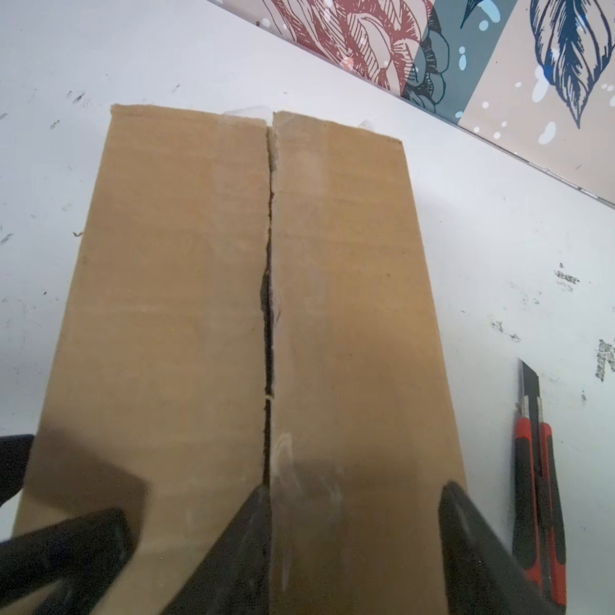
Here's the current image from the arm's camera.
Distance the end effector must still advance to draw even with the red-black utility knife located at (539, 479)? Use centimetres. Digits only. 12.6
Which way is the red-black utility knife located at (539, 479) from the fingertips, left or right, and how far? Use centimetres. right 14.8
